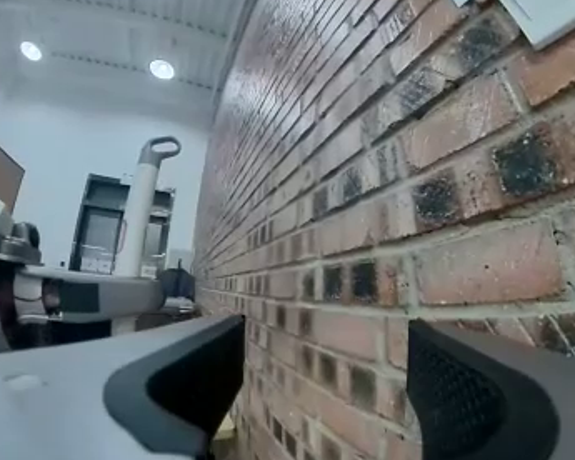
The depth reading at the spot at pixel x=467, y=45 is 0.5 feet.
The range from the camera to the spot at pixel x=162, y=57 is 14.7 feet.
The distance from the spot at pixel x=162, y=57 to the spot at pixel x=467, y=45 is 20.6 feet.
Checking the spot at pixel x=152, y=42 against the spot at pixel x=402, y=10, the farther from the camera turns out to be the spot at pixel x=152, y=42.
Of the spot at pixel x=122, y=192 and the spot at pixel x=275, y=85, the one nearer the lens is the spot at pixel x=275, y=85.
